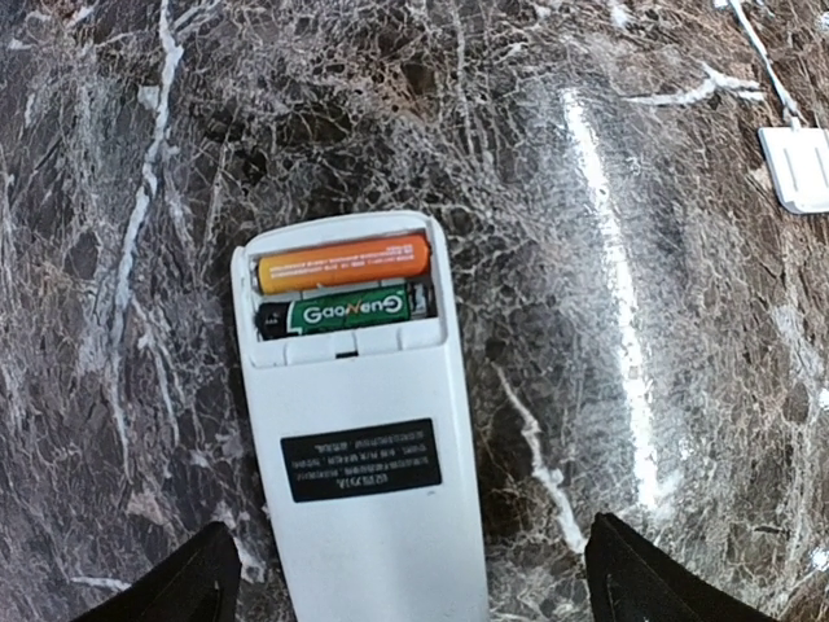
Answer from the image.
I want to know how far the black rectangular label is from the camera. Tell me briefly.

Around 101 mm.

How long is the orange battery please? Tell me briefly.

Maybe 43 mm.

